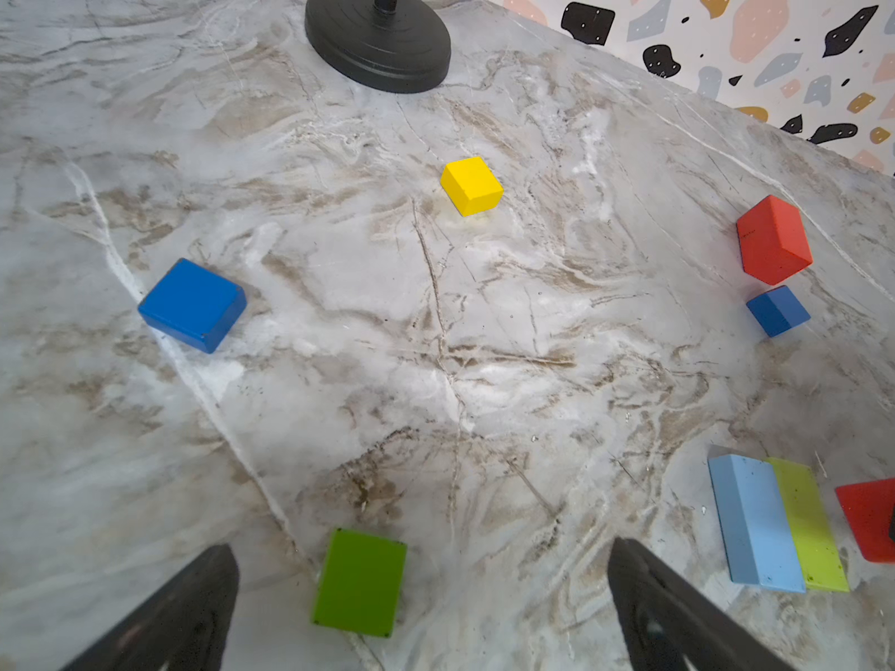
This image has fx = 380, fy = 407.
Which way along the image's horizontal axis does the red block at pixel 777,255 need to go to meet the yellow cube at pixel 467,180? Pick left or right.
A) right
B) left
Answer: B
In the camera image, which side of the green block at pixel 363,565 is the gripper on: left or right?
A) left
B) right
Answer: B
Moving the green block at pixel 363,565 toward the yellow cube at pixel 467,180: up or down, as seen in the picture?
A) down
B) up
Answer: B
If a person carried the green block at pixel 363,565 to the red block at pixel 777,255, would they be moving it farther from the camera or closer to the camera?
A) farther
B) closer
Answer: A
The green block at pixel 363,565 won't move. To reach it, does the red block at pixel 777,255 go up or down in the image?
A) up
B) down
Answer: B
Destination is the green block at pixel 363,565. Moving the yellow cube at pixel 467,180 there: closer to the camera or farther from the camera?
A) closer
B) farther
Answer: A
